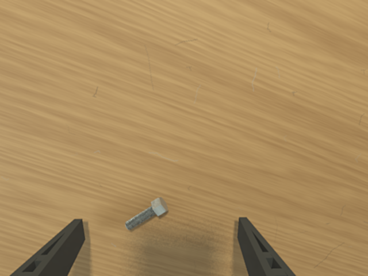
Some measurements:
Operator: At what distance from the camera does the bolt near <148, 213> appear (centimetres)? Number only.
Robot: 12
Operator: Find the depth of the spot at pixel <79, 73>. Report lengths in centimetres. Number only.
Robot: 10
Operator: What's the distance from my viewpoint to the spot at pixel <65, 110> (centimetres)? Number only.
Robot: 11
